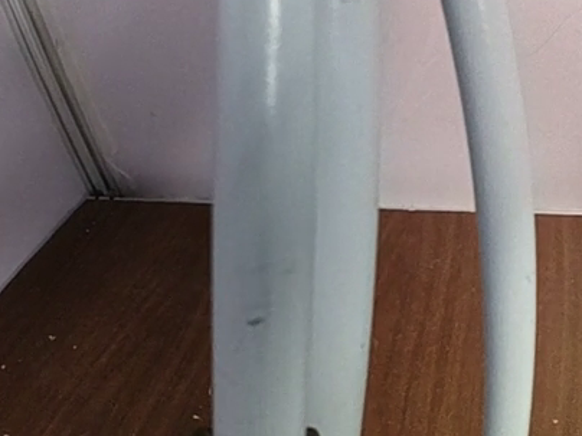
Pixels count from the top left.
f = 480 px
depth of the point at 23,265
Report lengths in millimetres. 524 millimetres
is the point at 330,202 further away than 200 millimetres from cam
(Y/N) N
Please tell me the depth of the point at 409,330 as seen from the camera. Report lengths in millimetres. 350 millimetres
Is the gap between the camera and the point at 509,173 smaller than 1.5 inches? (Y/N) N
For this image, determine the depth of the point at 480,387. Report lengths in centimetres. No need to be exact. 30 centimetres
